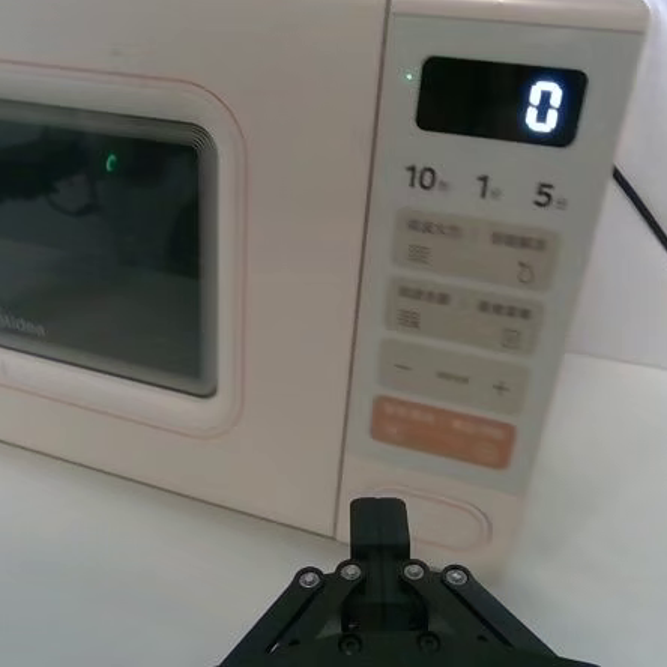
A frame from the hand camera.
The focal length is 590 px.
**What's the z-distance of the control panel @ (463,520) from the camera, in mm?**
278 millimeters.

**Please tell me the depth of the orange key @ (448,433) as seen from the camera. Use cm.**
26 centimeters or so.

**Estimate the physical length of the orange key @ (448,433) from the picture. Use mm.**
Maybe 62 millimeters.

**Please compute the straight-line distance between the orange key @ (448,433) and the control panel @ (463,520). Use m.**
They're about 0.05 meters apart.

